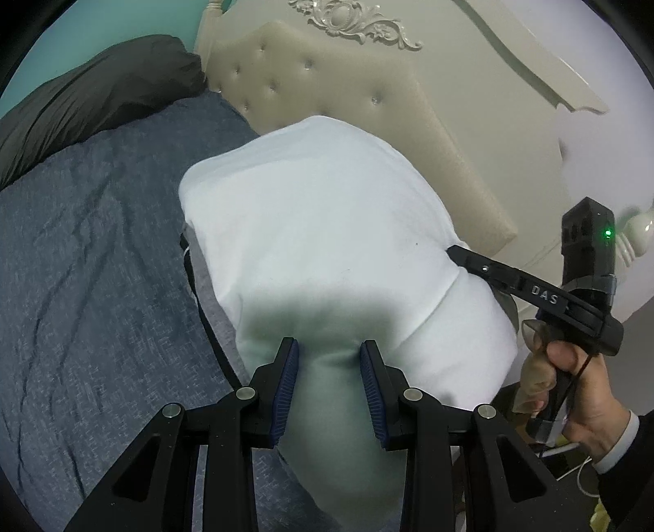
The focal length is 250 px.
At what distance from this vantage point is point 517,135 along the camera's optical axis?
266mm

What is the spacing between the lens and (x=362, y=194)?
6.95 inches

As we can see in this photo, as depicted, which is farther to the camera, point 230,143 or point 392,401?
point 230,143

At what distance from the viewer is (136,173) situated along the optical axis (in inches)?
16.91

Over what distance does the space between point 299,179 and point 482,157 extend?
13.70 inches

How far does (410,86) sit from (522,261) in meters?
0.372

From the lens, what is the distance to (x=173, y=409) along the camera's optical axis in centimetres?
6.2

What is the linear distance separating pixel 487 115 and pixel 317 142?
0.318m

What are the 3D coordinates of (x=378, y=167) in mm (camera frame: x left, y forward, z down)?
(-45, 202, -95)

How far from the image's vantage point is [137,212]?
1.273 ft

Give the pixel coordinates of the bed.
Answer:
(90, 286)

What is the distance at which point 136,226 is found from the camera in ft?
1.226

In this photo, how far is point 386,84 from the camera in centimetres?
35.3

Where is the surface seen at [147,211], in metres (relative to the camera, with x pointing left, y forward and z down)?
(0.358, 0.398, -0.129)

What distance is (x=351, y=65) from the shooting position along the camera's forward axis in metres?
0.368

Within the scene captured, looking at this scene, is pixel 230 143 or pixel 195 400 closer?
pixel 195 400

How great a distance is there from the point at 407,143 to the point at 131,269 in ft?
1.743
